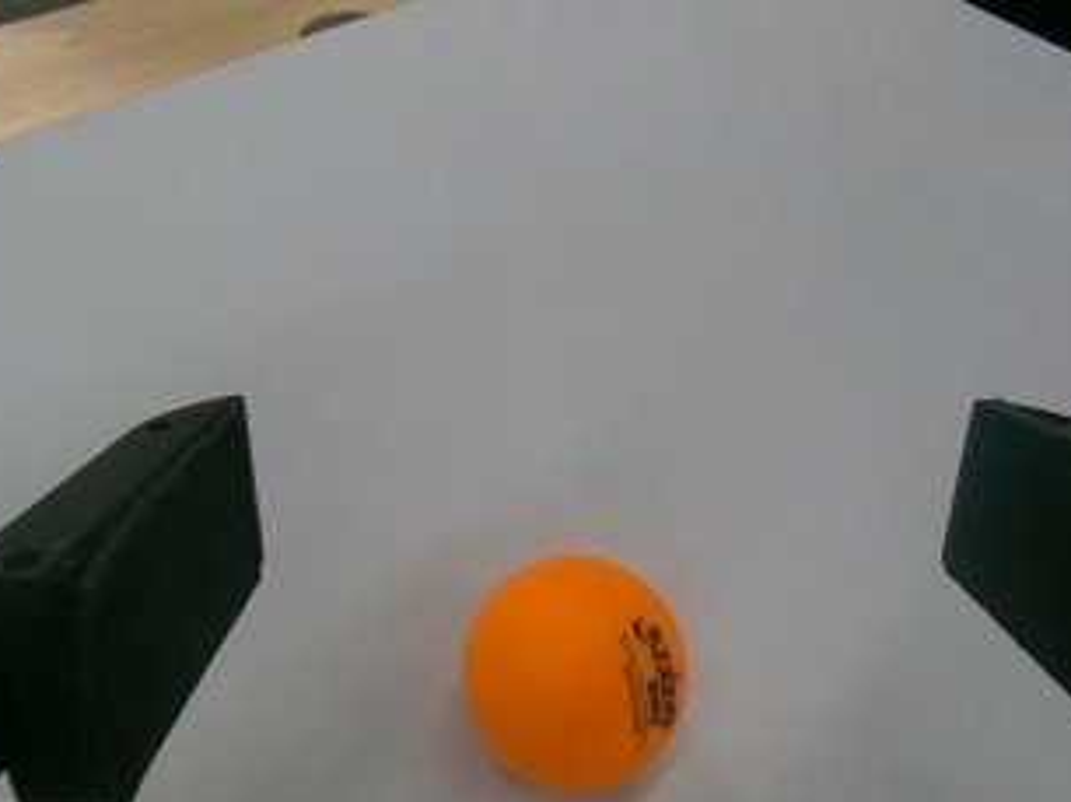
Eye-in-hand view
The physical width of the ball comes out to 38 mm.
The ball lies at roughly 121 mm from the camera.
